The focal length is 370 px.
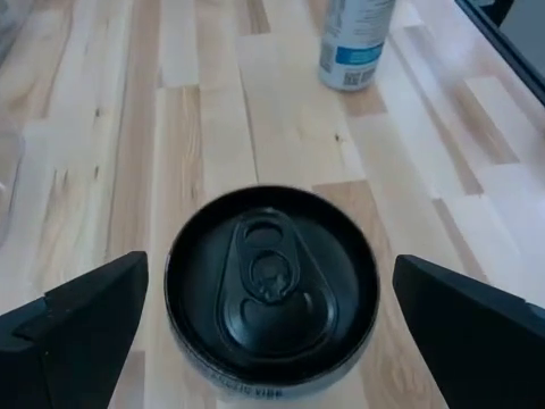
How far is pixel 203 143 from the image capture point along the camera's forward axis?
13.00 inches

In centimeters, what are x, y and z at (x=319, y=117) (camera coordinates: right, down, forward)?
(4.3, -8.2, 35.2)

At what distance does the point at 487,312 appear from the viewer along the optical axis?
7.5cm

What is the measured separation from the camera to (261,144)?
33.1cm

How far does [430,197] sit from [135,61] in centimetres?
33.1

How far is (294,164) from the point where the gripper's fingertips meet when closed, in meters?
0.217

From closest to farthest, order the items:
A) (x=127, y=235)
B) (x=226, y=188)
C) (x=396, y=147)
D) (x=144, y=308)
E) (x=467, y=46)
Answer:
(x=144, y=308), (x=127, y=235), (x=226, y=188), (x=396, y=147), (x=467, y=46)

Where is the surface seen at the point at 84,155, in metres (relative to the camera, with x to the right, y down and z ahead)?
(-0.171, -0.045, 0.320)

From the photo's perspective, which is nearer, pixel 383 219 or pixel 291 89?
pixel 383 219

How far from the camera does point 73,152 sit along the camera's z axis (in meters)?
0.320

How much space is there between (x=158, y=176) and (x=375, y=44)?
0.730 feet

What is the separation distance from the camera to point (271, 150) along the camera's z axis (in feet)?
1.074

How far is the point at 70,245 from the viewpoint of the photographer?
26.8cm

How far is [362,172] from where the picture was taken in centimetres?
31.6

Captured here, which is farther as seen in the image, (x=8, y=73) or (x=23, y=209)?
(x=8, y=73)

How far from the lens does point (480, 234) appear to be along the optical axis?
0.284m

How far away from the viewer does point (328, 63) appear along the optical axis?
1.165 ft

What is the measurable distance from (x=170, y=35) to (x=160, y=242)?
278mm

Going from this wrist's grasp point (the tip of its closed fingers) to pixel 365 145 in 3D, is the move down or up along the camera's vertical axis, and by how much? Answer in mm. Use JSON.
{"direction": "up", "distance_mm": 71}

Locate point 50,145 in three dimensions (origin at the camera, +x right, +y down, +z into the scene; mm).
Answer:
(-208, -55, 325)

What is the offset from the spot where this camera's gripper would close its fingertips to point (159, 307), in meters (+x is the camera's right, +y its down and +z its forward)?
(-0.077, 0.050, 0.134)

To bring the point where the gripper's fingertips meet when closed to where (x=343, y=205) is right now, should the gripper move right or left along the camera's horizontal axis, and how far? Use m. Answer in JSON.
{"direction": "right", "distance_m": 0.055}

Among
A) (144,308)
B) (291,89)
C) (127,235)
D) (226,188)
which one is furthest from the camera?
(291,89)

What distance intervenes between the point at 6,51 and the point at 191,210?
0.327m

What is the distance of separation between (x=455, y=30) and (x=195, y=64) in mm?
297

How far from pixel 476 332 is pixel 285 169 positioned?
244 millimetres

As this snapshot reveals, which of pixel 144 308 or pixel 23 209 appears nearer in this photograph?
pixel 144 308
